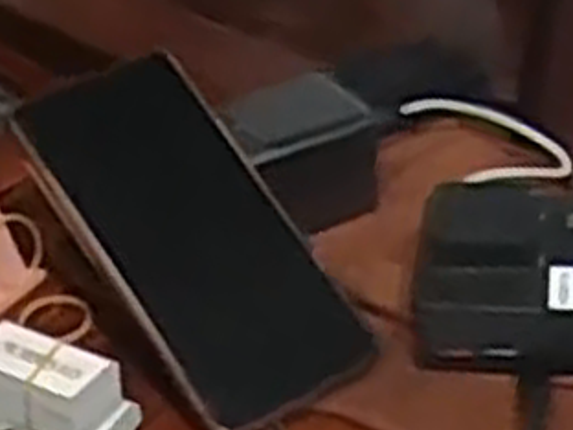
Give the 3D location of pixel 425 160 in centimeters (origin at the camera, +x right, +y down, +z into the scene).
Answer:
(6.7, -2.6, 66.3)

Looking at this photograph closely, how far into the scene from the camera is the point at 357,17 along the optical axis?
1.523m

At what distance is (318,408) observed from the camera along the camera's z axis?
20.85 inches

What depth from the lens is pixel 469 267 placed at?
1.755ft

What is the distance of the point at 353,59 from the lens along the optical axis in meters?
1.525

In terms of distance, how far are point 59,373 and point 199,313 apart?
110 mm

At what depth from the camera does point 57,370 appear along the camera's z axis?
1.694 ft

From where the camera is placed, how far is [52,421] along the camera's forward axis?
0.508 meters

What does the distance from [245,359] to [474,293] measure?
0.132 meters

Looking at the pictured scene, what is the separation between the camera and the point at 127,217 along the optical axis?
60.1 centimetres

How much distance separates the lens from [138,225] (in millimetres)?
602

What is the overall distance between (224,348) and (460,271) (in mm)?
132

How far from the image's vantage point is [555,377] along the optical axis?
522mm

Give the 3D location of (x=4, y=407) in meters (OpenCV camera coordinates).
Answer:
(-0.107, 0.073, 0.525)

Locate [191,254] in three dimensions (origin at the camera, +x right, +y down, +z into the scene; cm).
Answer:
(-4.1, 1.7, 60.4)

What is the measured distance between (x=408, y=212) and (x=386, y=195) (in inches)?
0.68

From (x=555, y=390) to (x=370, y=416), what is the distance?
71 mm
